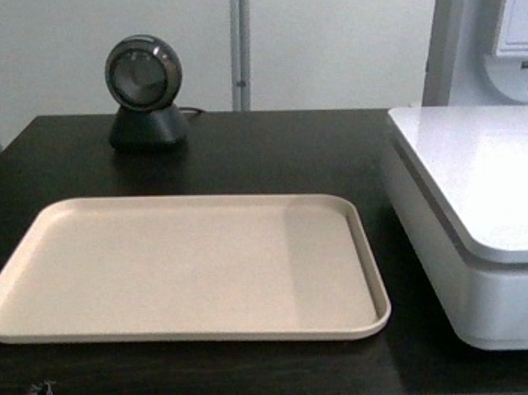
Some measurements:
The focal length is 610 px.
If you ran np.fliplr on the photo, which side would the round black barcode scanner appear on, left or right?
right
Pulling the round black barcode scanner toward the side edge of the photo it's closest to: left or right?
left
